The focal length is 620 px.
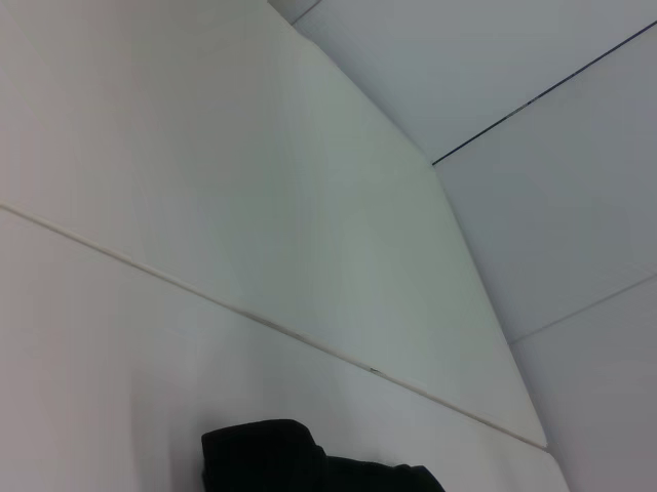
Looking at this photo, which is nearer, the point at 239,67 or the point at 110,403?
the point at 110,403

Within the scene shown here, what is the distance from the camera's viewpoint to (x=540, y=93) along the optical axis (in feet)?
3.559

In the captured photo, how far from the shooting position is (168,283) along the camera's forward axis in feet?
1.293

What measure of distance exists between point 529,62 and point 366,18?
28.9 cm

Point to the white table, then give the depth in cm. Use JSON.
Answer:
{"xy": [104, 359], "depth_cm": 32.2}

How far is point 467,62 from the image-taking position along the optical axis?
103.1cm

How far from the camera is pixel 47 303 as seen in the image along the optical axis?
0.312 meters

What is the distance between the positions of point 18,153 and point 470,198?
87.8cm

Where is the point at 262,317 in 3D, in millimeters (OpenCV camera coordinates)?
(-44, 50, 459)

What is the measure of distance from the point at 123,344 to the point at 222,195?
0.193 metres

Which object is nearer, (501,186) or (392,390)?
(392,390)

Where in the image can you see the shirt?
(268,455)

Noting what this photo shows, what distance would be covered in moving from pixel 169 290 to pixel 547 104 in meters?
0.880

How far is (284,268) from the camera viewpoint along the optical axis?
1.723 ft

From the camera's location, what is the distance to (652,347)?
0.863m

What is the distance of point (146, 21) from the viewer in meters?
0.550

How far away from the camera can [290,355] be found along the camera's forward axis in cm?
46.4

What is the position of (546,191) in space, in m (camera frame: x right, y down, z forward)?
(0.368, -0.096, 1.030)
